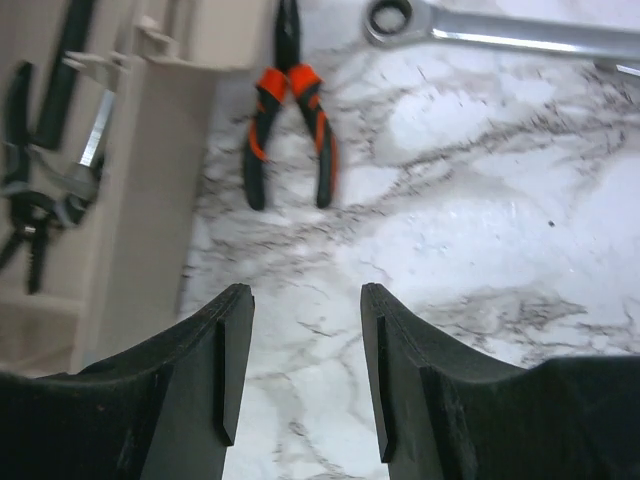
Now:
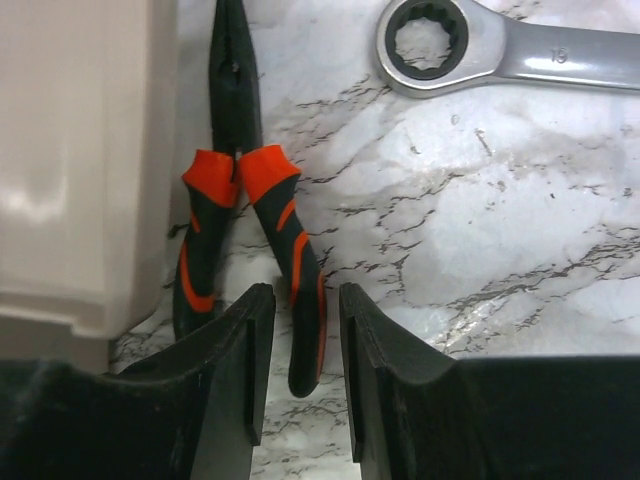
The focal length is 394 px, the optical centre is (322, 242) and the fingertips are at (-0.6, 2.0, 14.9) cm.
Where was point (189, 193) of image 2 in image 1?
[259, 92]
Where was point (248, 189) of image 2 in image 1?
[293, 88]
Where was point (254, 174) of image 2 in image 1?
[298, 79]
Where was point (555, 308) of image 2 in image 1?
[462, 169]
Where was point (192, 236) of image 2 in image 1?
[260, 115]
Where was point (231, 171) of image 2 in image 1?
[282, 81]
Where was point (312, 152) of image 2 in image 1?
[326, 76]
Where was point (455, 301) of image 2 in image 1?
[403, 163]
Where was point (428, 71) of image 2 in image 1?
[392, 32]
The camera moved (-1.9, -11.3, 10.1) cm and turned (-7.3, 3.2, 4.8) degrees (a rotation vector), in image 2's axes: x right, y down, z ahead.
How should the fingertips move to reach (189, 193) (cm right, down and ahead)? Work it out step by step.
Same point in image 1: (259, 92)
Lens distortion: small
With the camera's turn undone = (259, 92) rotated by (7.3, -3.2, -4.8) degrees = (216, 36)
Shift in y = 36 − 193 = -157 px
Pixels from centre = 36 − 242 = -206 px
Depth = (focal length × move down − pixels from centre × move ahead) / shift = (394 × (-11.3) − (-206) × 10.1) / (-157) = (-4452.2 − (-2080.6)) / (-157) = -2371.6 / (-157) = 15.1 cm
Right of the camera = (x − centre x) × depth / focal length = (189 − 322) × 15.1 / 394 = -5.1 cm
Down from the camera = (y − centre y) × depth / focal length = (193 − 242) × 15.1 / 394 = -1.9 cm
Offset = (right, down, depth) − fingertips = (-5.1, -1.9, 15.1) − (-0.6, 2.0, 14.9) = (-4.5, -3.9, 0.2) cm
Between the fingers? no
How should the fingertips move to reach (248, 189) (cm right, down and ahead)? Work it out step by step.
Same point in image 1: (293, 88)
Lens distortion: small
With the camera's turn undone = (293, 88) rotated by (7.3, -3.2, -4.8) degrees = (252, 30)
Shift in y = 30 − 189 = -159 px
Pixels from centre = 30 − 242 = -212 px
Depth = (focal length × move down − pixels from centre × move ahead) / shift = (394 × (-11.3) − (-212) × 10.1) / (-159) = (-4452.2 − (-2141.2)) / (-159) = -2311 / (-159) = 14.5 cm
Right of the camera = (x − centre x) × depth / focal length = (248 − 322) × 14.5 / 394 = -2.7 cm
Down from the camera = (y − centre y) × depth / focal length = (189 − 242) × 14.5 / 394 = -2.0 cm
Offset = (right, down, depth) − fingertips = (-2.7, -2.0, 14.5) − (-0.6, 2.0, 14.9) = (-2.1, -4.0, -0.4) cm
Between the fingers? no
